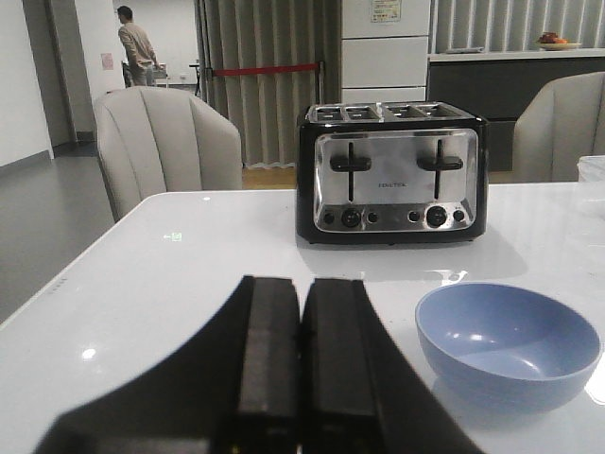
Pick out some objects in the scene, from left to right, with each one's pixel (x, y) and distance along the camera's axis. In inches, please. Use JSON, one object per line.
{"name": "beige chair", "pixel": [151, 141], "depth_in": 63.7}
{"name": "black silver toaster", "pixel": [379, 172], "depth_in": 24.4}
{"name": "blue plastic bowl", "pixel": [500, 346], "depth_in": 16.3}
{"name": "beige chair", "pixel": [564, 122], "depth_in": 63.5}

